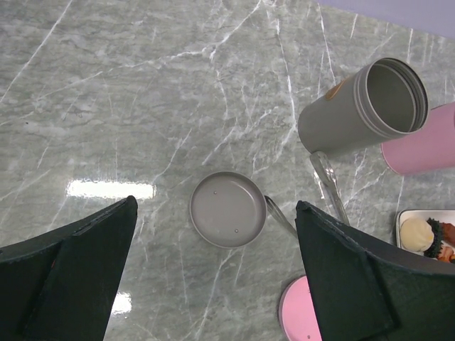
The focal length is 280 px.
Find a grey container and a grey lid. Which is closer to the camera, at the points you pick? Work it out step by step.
Grey container: pixel (372, 118), depth ≈ 34.1 cm
Grey lid: pixel (228, 207), depth ≈ 41.8 cm
Comparison: 34.1 < 41.8
Closer to the camera: grey container
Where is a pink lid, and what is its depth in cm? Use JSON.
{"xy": [297, 316], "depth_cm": 41.8}
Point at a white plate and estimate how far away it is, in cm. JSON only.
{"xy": [443, 216], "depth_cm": 52.6}
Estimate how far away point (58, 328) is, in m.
0.084
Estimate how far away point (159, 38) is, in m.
0.434
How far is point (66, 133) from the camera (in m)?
0.374
